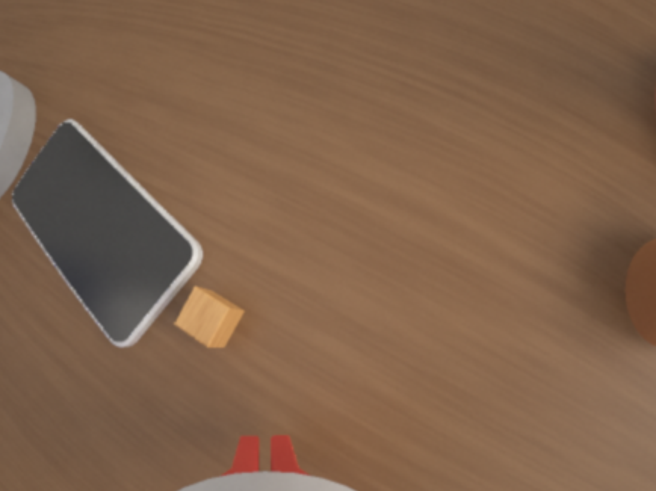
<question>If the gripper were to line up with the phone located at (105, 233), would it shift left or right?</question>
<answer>Left.</answer>
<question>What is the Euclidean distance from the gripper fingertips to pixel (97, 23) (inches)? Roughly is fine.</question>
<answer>12 inches.</answer>
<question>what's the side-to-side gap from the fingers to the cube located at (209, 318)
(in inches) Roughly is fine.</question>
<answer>Left 1 inch.</answer>
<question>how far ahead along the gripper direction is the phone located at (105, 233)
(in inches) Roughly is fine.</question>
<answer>3 inches.</answer>
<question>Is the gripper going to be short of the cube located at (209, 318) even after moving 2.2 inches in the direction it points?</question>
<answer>No.</answer>
